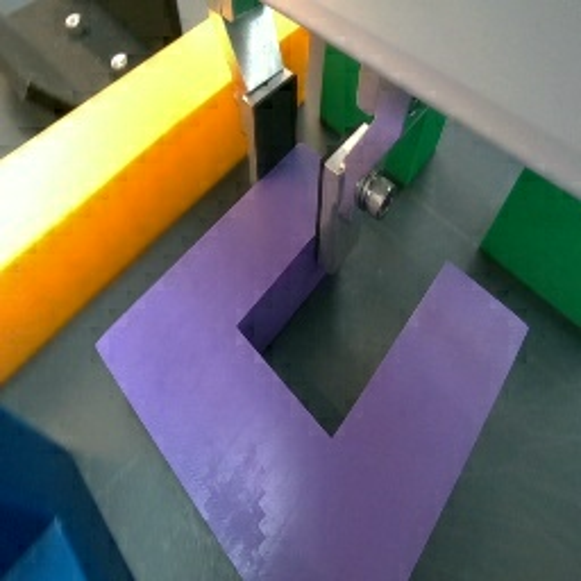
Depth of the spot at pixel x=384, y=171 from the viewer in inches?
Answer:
~7.4 in.
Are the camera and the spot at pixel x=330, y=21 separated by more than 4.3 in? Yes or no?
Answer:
No.
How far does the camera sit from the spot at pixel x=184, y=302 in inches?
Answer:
~5.1 in.
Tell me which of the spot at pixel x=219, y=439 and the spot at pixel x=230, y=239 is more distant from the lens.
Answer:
The spot at pixel x=230, y=239.
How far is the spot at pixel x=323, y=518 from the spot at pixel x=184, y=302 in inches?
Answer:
~2.8 in.
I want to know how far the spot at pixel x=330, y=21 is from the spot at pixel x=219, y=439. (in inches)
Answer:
~3.5 in.
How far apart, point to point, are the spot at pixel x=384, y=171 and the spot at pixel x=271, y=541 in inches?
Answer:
~5.8 in.
